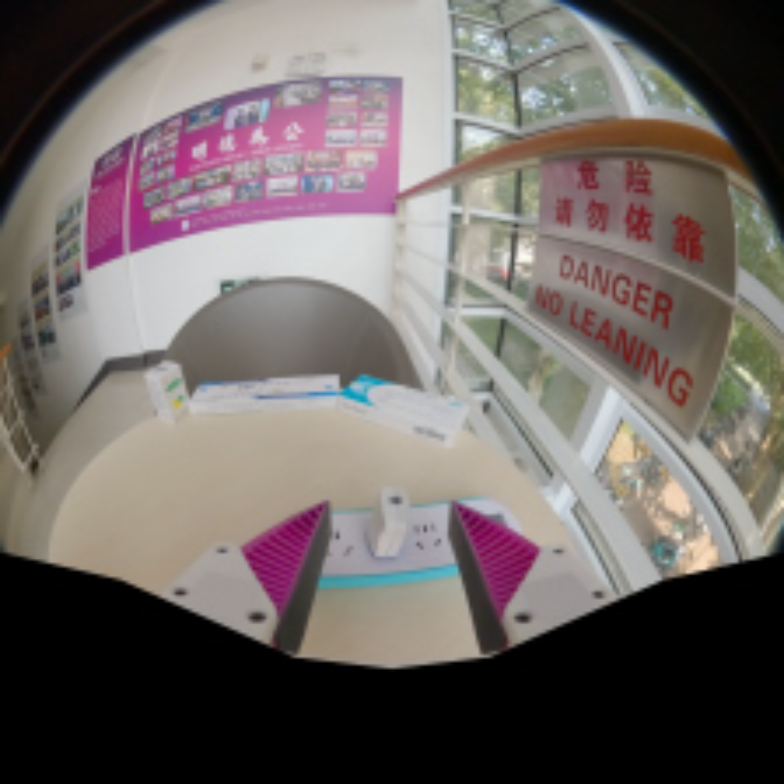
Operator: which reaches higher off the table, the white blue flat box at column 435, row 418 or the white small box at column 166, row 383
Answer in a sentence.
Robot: It's the white small box.
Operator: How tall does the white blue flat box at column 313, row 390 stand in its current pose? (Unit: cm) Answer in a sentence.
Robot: It stands 2.0 centimeters high.
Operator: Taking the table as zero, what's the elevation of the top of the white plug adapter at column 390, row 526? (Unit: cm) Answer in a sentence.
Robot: Its top is 7.5 centimeters up.
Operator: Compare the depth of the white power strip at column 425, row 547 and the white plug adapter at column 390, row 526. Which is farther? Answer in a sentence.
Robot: The white power strip, it's more distant.
